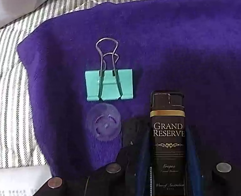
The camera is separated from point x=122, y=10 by 19 centimeters.
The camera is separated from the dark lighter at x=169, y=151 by 11 centimeters.
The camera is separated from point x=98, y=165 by 15 centimeters.
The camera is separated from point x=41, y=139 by 13 centimeters.
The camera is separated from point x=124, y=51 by 20 centimeters.
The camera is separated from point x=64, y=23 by 18 centimeters.
